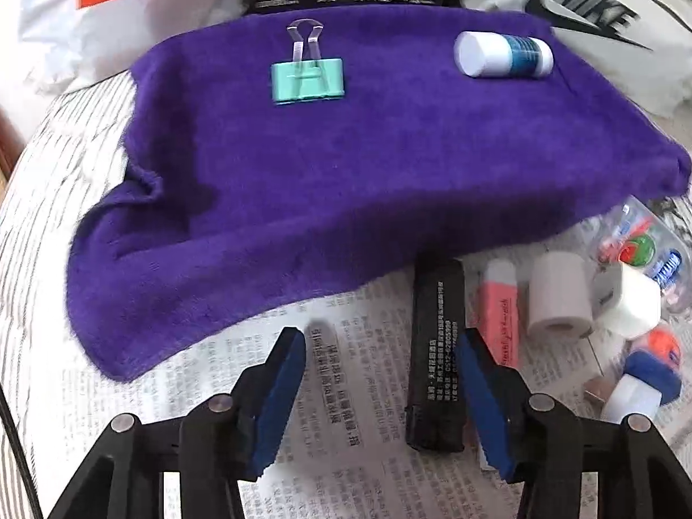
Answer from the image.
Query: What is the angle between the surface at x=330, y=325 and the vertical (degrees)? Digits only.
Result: 90
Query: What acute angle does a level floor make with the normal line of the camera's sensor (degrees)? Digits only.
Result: 58
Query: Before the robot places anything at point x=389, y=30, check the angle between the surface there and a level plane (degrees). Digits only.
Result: 60
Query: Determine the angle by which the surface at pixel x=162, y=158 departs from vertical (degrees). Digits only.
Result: 22
